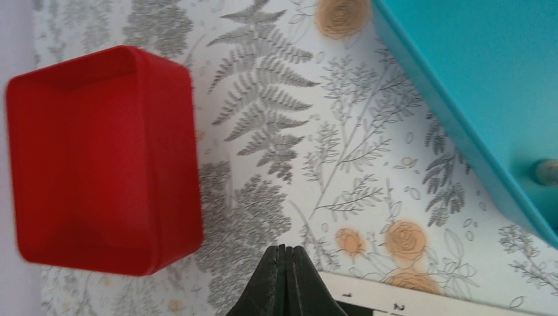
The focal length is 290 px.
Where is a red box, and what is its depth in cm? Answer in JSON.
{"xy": [99, 108], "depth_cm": 30.7}
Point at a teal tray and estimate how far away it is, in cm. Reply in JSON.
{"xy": [473, 47], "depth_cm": 18.2}
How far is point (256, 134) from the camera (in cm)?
24.3
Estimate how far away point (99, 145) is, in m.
0.31
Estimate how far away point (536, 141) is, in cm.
17.1
